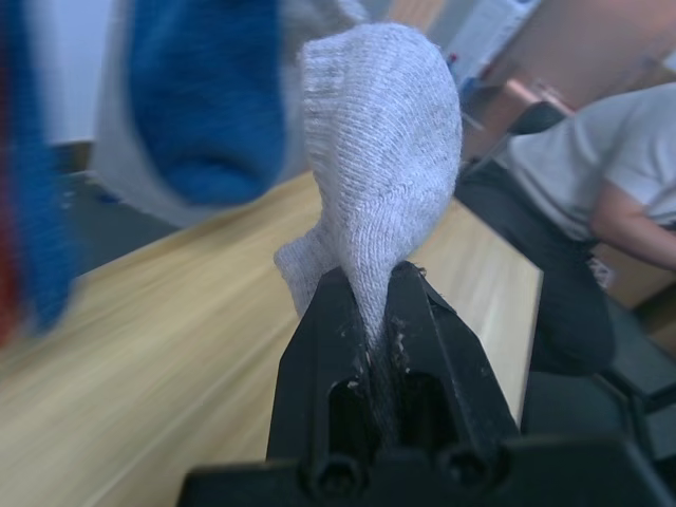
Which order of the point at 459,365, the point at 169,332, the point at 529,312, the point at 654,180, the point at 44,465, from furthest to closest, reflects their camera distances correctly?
the point at 654,180 > the point at 529,312 > the point at 169,332 > the point at 44,465 > the point at 459,365

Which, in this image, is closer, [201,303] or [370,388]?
[370,388]

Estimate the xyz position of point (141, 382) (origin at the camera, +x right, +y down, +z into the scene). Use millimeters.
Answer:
(-100, 65, 214)

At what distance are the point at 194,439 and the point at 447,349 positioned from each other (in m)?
0.187

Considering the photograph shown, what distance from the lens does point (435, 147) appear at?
0.093m

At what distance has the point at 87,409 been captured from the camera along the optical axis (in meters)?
0.194

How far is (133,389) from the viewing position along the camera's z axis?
21.0 cm

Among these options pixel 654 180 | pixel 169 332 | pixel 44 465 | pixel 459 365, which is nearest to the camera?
pixel 459 365

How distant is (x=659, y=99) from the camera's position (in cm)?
83.3

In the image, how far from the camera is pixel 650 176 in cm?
82.9

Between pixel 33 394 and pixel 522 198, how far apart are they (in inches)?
39.87

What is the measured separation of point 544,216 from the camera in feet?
3.205

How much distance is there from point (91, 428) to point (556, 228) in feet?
3.304

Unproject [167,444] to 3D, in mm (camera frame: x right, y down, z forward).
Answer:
(-82, 91, 203)

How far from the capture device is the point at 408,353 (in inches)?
2.45

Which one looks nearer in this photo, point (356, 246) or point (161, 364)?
point (356, 246)

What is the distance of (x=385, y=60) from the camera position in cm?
8.4

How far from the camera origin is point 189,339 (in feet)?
0.800

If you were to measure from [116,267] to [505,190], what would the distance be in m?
0.930

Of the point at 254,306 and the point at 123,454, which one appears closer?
the point at 123,454

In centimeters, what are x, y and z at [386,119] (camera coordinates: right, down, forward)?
(0.9, -2.6, 8.1)

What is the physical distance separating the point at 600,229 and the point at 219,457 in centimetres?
93.6

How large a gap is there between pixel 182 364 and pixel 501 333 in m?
0.289
